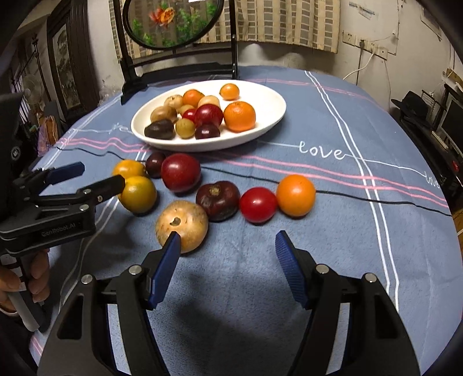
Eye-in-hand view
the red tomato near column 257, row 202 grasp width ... 3 centimetres
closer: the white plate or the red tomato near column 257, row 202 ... The red tomato
